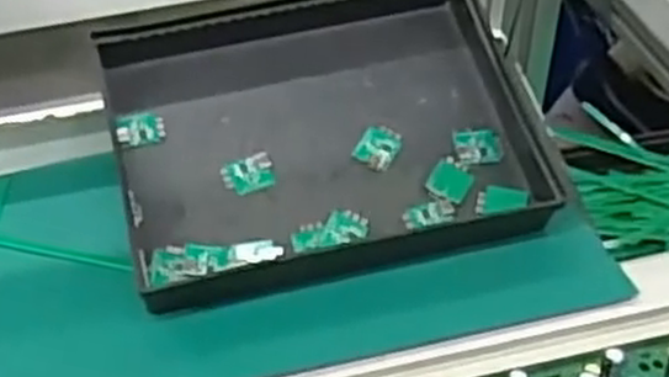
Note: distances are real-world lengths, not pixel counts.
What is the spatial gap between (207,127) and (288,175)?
0.058 m

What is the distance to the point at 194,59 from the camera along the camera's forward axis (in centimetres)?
57.9

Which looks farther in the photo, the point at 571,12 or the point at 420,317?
the point at 571,12

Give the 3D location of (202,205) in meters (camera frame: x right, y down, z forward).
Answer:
(-0.072, 0.009, 0.526)

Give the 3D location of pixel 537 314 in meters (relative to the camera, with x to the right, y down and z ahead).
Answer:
(0.103, 0.064, 0.509)

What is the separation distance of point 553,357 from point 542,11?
9.86 inches

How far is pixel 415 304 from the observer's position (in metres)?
0.515

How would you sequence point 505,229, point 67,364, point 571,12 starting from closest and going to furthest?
point 67,364, point 505,229, point 571,12

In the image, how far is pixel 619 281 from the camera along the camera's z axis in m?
0.515

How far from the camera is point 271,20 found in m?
0.586

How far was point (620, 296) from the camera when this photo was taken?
0.509 meters

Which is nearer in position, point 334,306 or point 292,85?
point 334,306

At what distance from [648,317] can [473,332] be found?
0.279 feet

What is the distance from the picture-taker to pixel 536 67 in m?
0.664

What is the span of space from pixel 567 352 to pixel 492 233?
76mm

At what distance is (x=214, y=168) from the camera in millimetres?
541

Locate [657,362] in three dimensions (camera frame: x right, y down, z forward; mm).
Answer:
(156, 85, 492)

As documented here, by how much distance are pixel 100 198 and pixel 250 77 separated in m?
0.116

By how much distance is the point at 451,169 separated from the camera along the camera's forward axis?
0.554 m

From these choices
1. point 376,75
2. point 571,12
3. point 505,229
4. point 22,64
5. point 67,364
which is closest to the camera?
point 67,364

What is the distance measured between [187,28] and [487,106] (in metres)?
0.182

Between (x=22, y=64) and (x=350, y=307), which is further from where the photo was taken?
(x=22, y=64)

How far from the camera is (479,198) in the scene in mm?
545
